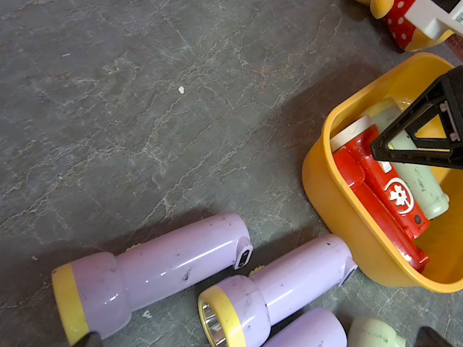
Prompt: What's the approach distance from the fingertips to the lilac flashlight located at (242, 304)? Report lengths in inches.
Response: 2.9

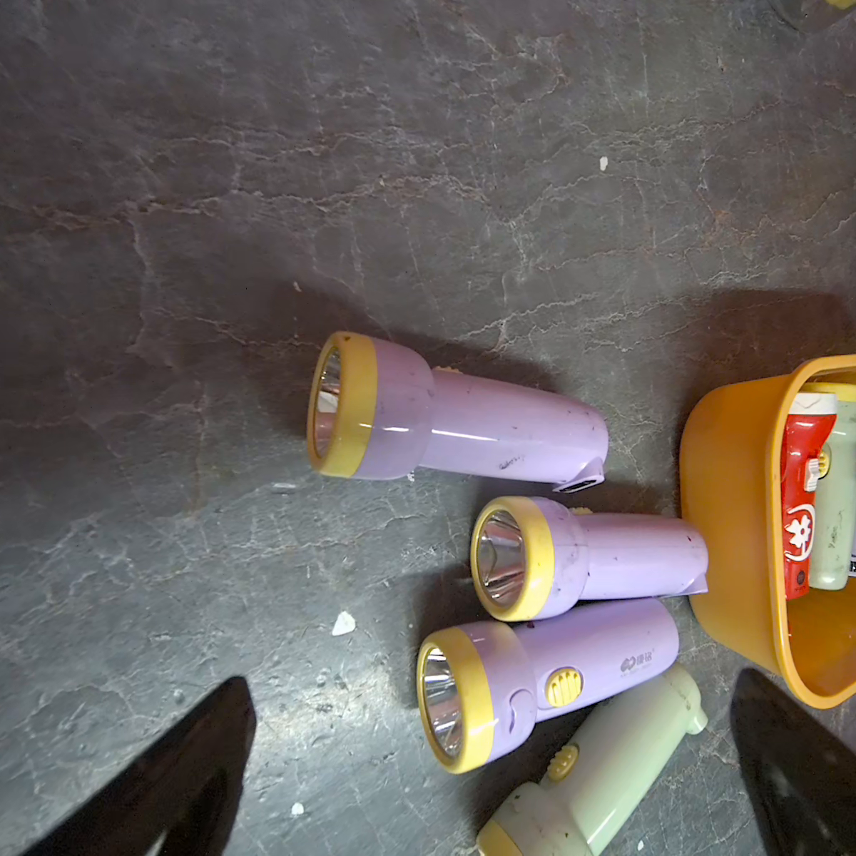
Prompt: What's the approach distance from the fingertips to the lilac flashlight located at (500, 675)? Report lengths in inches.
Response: 2.1

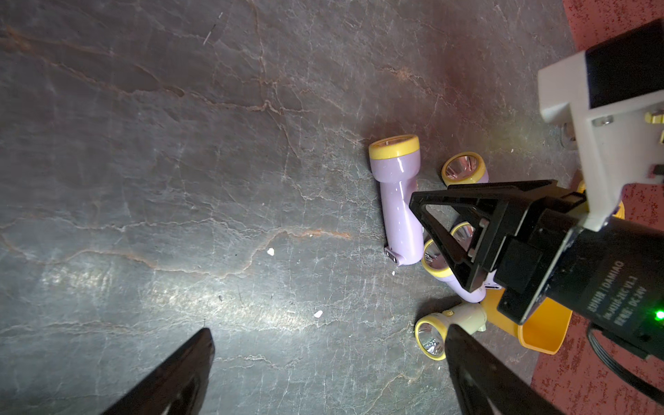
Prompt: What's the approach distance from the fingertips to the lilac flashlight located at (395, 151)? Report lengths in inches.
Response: 5.2

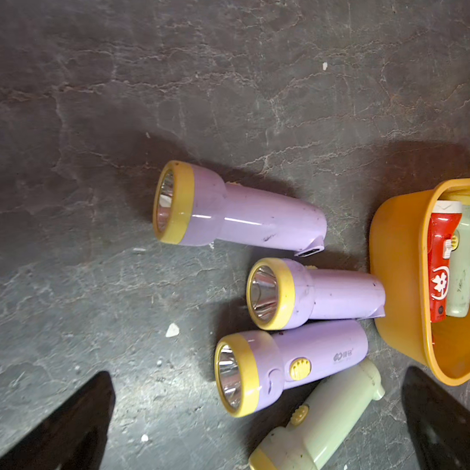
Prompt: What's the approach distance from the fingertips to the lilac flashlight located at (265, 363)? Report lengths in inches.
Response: 2.4

